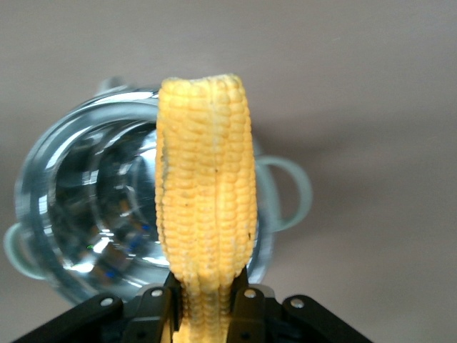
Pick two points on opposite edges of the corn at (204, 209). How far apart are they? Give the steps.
Physical size ≈ 4.4 cm
Edges: (157, 211), (256, 207)
Size in pixels = √((256 − 157)² + (211 − 207)²) = 99 px
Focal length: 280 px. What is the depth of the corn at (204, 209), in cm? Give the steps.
Depth = focal length × physical size ÷ size in pixels = 280 × 4.4 ÷ 99 = 12.4 cm
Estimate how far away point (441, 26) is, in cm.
31.2
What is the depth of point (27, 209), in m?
0.253
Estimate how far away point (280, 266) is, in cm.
40.6
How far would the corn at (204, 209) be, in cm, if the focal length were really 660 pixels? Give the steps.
Depth = focal length × physical size ÷ size in pixels = 660 × 4.4 ÷ 99 = 29.3 cm
